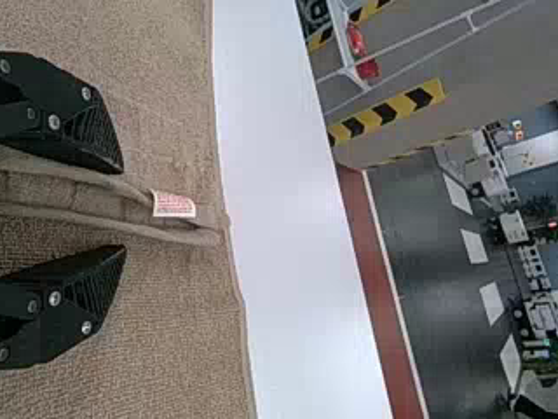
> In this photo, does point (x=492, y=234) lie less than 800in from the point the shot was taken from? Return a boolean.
True
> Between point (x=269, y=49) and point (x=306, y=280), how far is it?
Approx. 10in.
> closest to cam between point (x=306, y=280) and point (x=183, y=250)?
Point (x=183, y=250).
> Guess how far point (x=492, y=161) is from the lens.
Approx. 320in.
